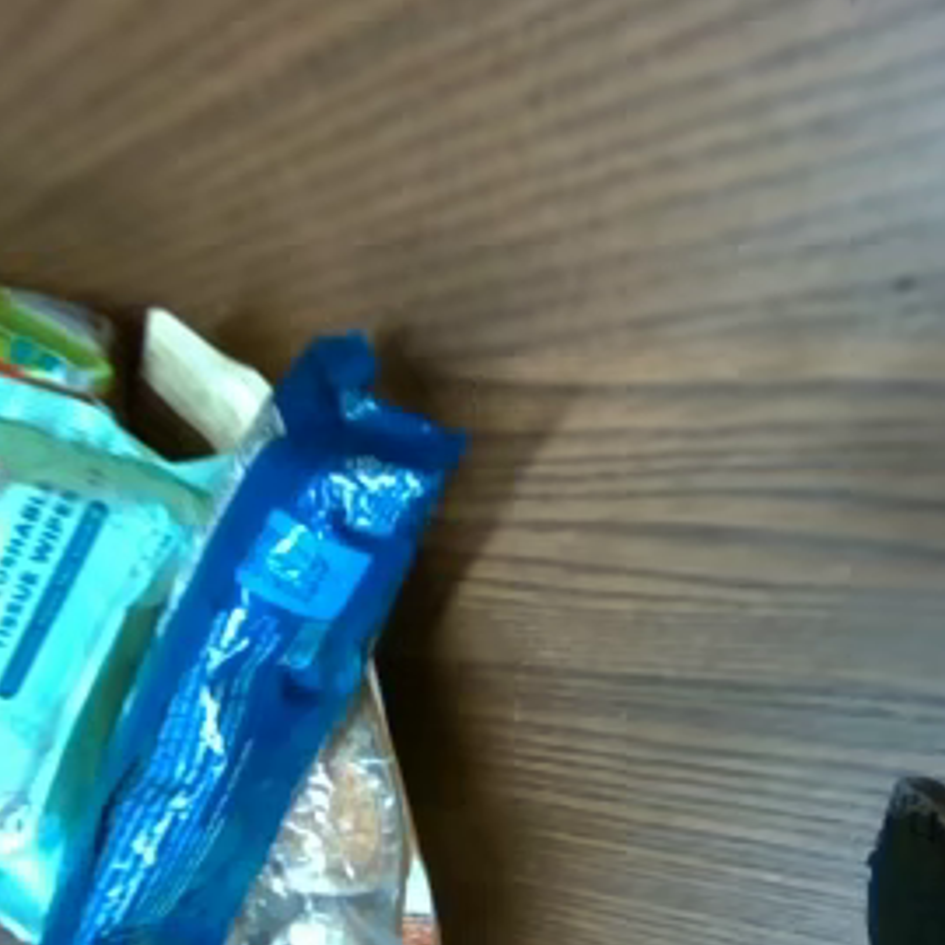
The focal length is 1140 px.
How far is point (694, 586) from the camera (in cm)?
24.6
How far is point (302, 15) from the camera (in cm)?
27.8
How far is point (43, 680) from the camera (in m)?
0.264
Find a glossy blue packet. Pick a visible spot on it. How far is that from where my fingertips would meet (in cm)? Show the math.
Where the fingertips would meet: pixel (389, 838), depth ~ 9.5 cm
Glossy blue packet: pixel (250, 677), depth ~ 23.3 cm
Forward = object depth - fingertip depth = 23.3 - 9.5 = 13.8 cm
Right of the fingertips ~ -2.9 cm
Down from the fingertips ~ 1.7 cm
Total distance = sqrt(forward**2 + right**2 + down**2) = sqrt(13.8**2 + (-2.9)**2 + 1.7**2) = 14.2 cm
